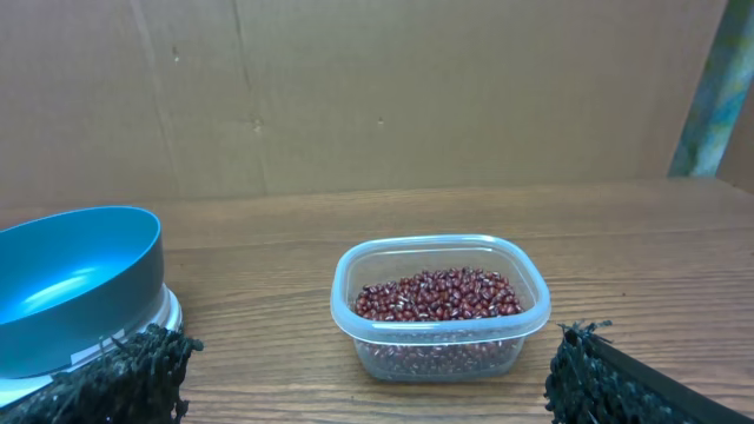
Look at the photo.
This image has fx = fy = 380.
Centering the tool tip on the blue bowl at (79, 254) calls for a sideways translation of eleven inches left.
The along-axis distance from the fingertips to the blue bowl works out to nine inches.
